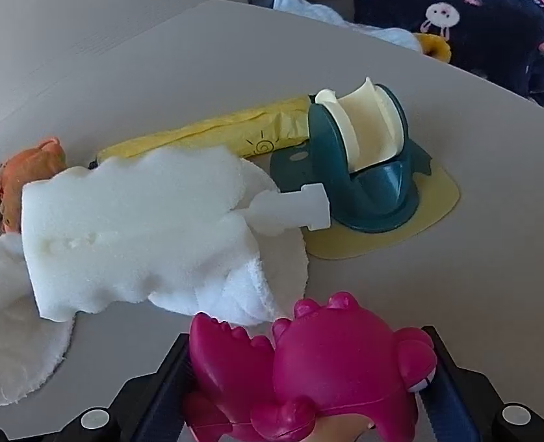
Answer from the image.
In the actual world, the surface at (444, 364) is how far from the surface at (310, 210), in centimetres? I'd say 7.9 cm.
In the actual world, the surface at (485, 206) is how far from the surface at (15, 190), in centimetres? I'd say 23.2 cm.
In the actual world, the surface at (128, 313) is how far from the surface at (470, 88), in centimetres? I'd say 24.0 cm.
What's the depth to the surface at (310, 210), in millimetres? It's 150 mm away.
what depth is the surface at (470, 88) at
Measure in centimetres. Approximately 22.9 cm.
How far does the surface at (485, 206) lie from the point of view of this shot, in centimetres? The camera is 16.8 cm from the surface at (485, 206).
